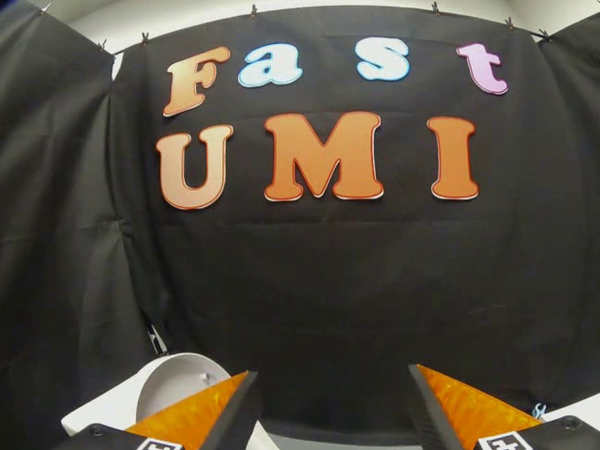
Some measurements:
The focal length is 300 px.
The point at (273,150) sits 1065 millimetres from the camera.
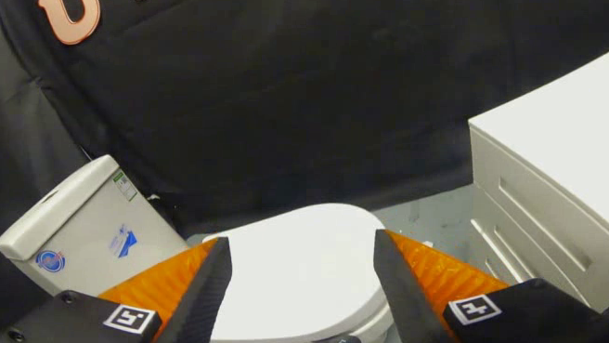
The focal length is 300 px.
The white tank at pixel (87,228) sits 478 millimetres from the camera.
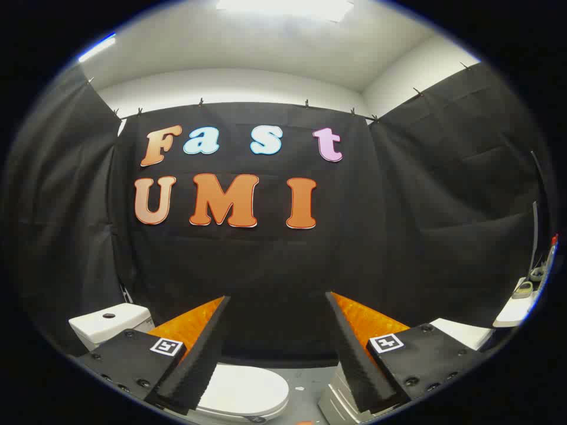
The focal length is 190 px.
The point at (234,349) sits 988 millimetres from the camera.
